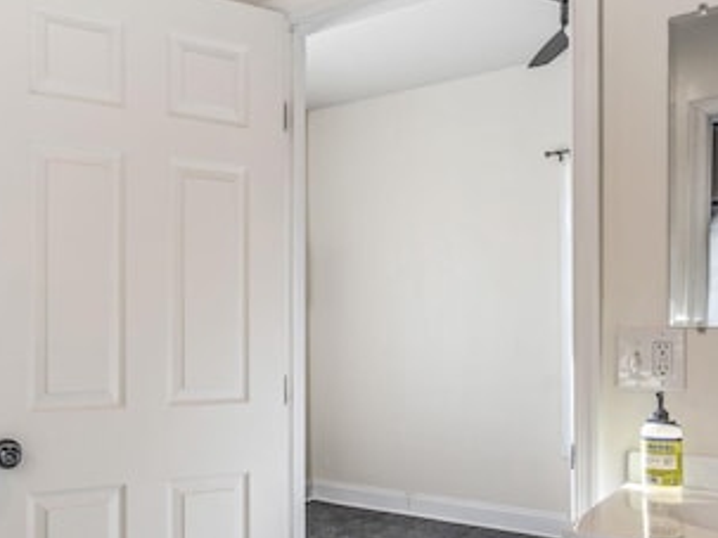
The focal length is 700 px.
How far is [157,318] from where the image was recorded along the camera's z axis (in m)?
1.70

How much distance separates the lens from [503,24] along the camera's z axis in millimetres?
3601

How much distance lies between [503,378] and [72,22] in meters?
3.10

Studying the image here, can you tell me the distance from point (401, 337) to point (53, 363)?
121 inches

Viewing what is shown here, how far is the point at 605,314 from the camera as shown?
5.21 ft

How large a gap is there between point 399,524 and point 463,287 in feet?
4.82

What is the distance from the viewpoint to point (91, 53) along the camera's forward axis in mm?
1698

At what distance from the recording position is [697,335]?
4.96ft

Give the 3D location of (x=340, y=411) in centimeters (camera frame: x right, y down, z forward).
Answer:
(-14, 97, 465)

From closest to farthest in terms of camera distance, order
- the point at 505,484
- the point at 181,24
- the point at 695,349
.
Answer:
the point at 695,349, the point at 181,24, the point at 505,484

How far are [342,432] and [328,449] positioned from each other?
0.55ft

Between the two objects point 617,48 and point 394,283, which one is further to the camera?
point 394,283

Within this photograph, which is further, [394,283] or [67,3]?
[394,283]

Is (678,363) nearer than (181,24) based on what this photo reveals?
Yes

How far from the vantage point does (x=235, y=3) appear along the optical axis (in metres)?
1.95

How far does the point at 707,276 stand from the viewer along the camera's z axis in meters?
1.53

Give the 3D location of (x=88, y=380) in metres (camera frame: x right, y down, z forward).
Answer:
(-0.65, 0.27, 1.60)

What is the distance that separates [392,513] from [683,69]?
3382 millimetres

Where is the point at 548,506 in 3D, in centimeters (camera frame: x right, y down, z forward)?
(104, 133, 388)

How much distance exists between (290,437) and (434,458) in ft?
8.32

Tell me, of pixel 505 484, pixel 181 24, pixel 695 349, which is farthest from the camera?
pixel 505 484

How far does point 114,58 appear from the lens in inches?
68.0

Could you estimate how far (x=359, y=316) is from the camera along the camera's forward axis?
4644mm
